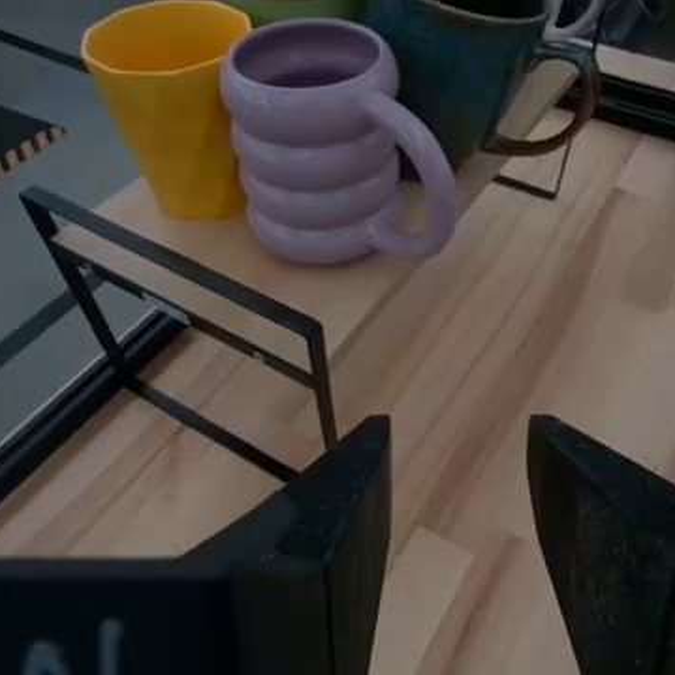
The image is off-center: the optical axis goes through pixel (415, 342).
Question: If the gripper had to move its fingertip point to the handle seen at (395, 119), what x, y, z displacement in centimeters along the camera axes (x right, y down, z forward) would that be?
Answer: (-1.8, -11.8, 15.9)

